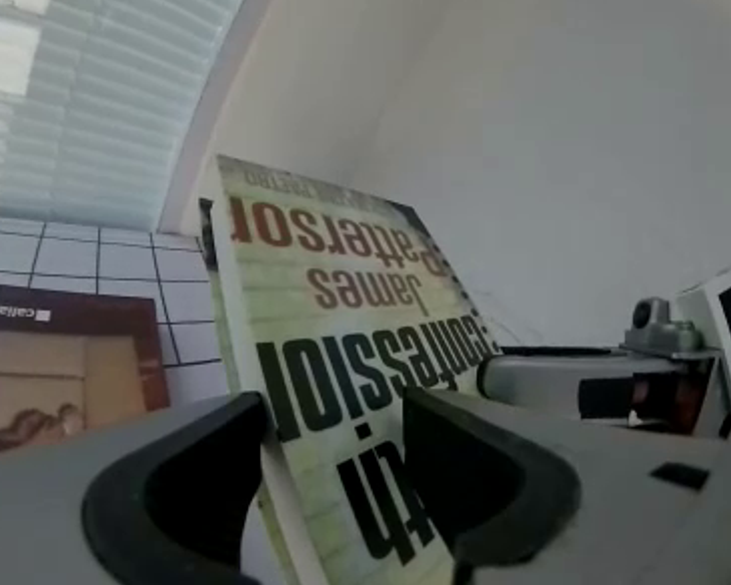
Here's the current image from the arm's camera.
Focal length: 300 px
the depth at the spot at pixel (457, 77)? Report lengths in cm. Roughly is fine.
Depth: 40 cm.

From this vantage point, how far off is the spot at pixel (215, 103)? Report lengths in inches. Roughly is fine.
Roughly 12 in from the viewpoint.

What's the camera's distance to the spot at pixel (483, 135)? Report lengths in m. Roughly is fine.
0.39 m.

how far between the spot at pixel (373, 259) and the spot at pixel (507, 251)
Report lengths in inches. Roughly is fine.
I'd say 12 in.

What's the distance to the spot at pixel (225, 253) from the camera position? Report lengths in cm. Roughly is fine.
10 cm.

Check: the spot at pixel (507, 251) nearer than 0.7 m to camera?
Yes

